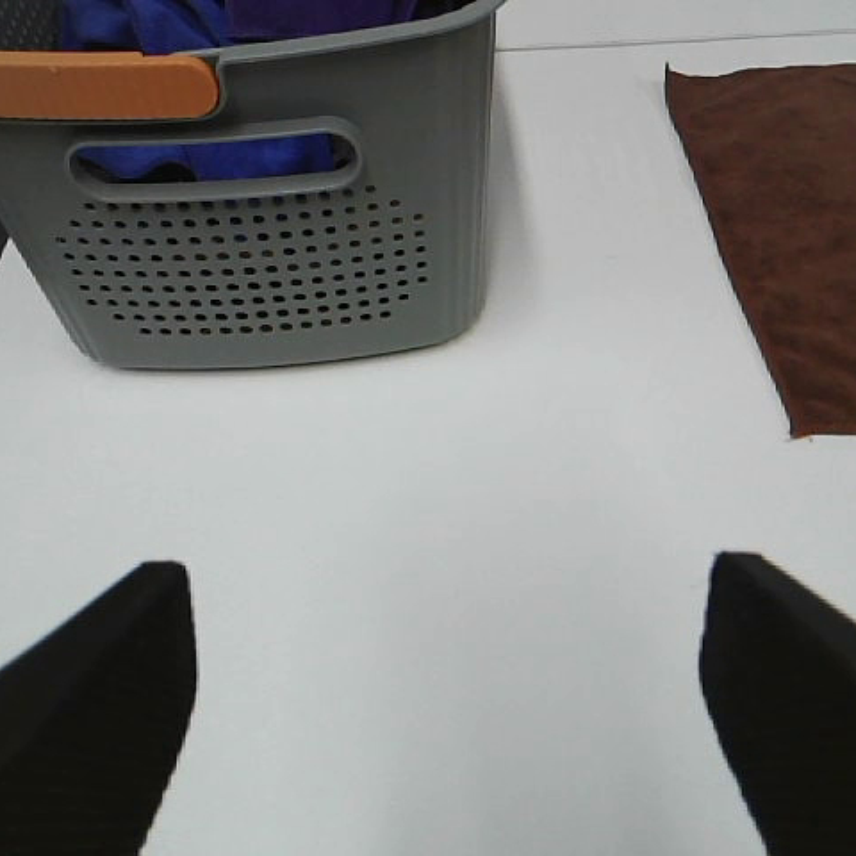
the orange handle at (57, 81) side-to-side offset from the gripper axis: 13.8 centimetres left.
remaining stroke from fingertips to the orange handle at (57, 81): 24.5 centimetres.
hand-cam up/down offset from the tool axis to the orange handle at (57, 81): 6.2 centimetres up.
